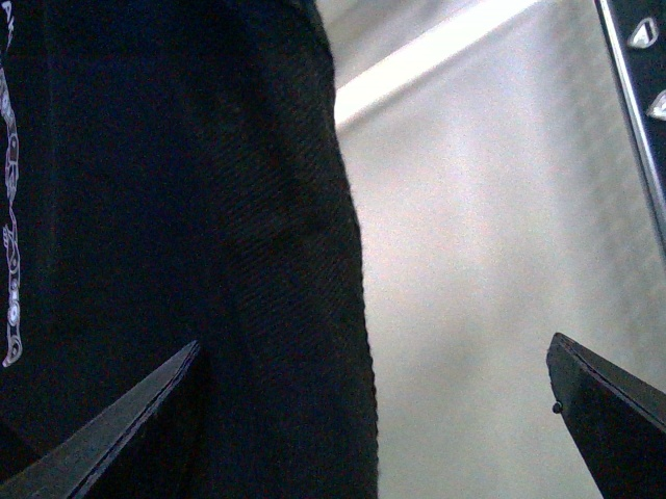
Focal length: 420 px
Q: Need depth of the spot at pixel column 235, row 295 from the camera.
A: Roughly 8.1 cm.
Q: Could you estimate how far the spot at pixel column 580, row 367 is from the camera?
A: Roughly 8.7 cm.
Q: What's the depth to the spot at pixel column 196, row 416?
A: Roughly 8.9 cm.
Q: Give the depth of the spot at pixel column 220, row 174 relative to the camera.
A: Roughly 7.7 cm.
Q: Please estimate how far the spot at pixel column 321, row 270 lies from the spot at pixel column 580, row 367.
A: Roughly 5.9 cm.
